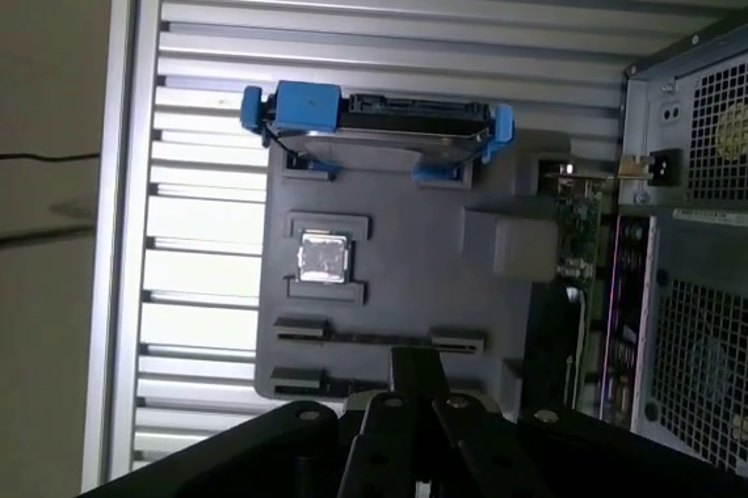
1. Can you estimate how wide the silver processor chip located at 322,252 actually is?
~35 mm.
